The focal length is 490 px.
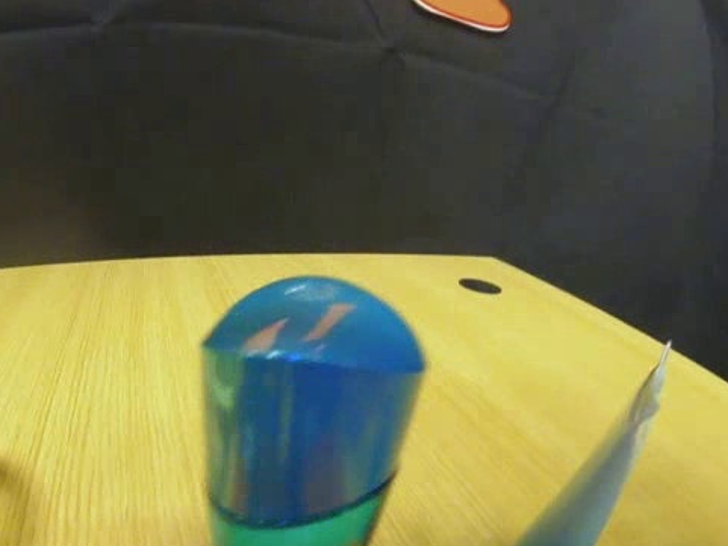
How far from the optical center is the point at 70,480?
0.195 m

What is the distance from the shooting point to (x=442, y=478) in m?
0.250

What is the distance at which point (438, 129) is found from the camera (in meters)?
0.657

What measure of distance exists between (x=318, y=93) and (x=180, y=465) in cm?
51.6

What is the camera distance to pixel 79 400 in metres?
0.265

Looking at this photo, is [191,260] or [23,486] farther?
[191,260]

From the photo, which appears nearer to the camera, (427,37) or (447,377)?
(447,377)

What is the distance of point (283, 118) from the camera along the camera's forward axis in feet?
1.869

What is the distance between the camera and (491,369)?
1.311 feet

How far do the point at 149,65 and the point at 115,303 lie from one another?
0.303 meters

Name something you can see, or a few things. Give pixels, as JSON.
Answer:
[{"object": "rounded blue cap", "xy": [300, 471]}]

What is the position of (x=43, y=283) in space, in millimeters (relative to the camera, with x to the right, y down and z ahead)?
(-347, -1, 448)

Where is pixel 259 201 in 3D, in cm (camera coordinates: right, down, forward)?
(-12.9, -10.6, 60.3)

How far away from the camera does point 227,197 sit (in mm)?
582

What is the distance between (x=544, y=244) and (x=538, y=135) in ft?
0.747

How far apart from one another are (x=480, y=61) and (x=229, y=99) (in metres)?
0.363

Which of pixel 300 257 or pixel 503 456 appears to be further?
pixel 300 257

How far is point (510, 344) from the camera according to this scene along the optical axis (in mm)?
469
